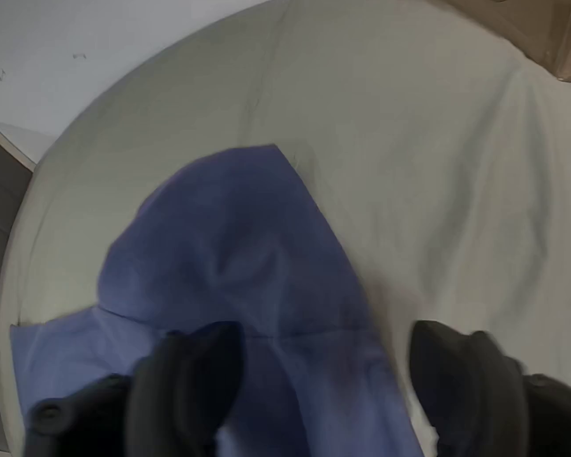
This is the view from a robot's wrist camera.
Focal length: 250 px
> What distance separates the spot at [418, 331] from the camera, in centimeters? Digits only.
8.7
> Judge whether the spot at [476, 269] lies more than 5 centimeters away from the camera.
Yes
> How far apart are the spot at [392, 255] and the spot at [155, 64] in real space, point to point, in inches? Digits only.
26.8
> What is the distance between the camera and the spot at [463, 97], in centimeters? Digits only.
16.0
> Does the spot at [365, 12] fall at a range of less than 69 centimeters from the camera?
Yes
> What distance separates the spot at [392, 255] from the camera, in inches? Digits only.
5.1
